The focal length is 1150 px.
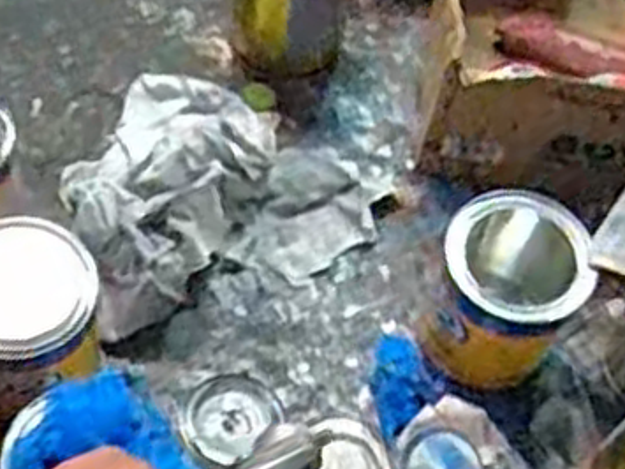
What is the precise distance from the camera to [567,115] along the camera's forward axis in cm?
91.9

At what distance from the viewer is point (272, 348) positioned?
0.91 meters

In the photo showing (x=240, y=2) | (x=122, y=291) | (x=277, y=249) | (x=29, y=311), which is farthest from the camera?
(x=240, y=2)

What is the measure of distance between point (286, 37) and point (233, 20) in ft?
0.17

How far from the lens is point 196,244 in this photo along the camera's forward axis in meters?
0.88

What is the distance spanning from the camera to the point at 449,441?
2.692ft

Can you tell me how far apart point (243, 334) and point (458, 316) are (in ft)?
0.58

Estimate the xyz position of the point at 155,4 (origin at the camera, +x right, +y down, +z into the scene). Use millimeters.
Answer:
(-148, -218, 1076)

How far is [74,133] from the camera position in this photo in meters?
0.98

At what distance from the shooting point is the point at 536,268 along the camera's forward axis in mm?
828

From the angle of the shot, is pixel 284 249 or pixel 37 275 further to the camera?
pixel 284 249

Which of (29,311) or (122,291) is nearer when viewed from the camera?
(29,311)

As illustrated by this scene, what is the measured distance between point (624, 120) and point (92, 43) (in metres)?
0.47

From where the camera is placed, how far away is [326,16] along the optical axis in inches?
42.16

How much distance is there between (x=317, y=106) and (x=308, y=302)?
0.19 meters

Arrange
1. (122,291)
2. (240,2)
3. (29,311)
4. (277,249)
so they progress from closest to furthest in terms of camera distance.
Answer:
1. (29,311)
2. (122,291)
3. (277,249)
4. (240,2)

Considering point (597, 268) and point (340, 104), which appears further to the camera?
point (340, 104)

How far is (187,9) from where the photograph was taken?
3.473 ft

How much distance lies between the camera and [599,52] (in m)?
1.08

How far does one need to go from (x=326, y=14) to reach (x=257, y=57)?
0.08 meters

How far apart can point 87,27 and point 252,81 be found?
0.17 metres

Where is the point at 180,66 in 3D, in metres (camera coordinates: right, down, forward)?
(-0.121, -0.155, 1.046)

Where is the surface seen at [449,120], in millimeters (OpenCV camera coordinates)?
(111, -92, 943)
